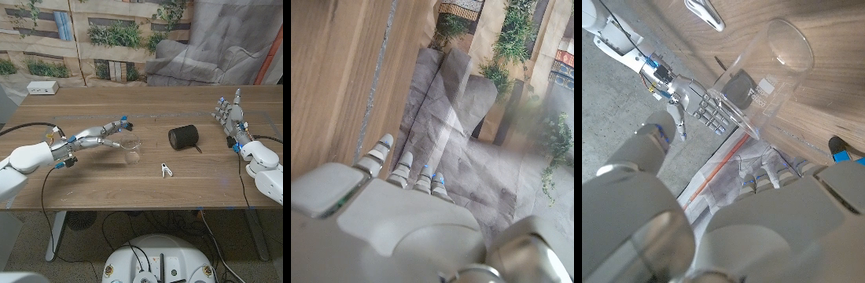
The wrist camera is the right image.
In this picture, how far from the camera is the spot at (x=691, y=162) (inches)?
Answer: 46.3 in.
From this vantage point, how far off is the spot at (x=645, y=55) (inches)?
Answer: 18.7 in.
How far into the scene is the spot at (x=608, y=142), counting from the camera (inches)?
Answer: 38.9 in.
